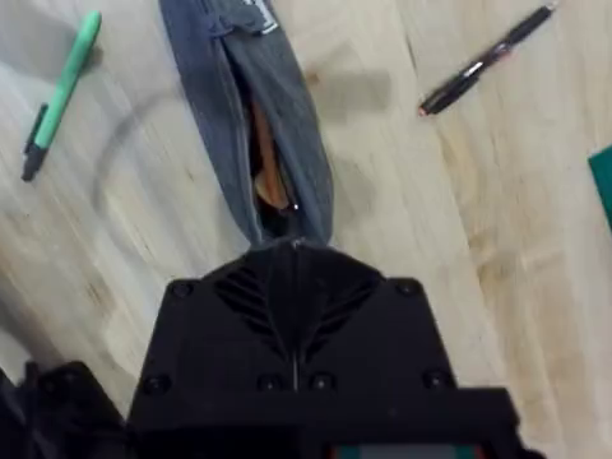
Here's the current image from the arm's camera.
Of pixel 107,40 and pixel 551,302, the one nearer the lens is pixel 107,40.
The camera sees pixel 35,418 at a depth of 16.8 inches.
Of pixel 114,43 and pixel 431,264, the more distant from the viewpoint is pixel 431,264.
The distance from the camera to pixel 50,339 is 16.7 inches.
Pixel 517,79 has a depth from the camera of 16.0 inches.
The segment joining pixel 431,264 and pixel 551,302 has a length of 5.6 inches.
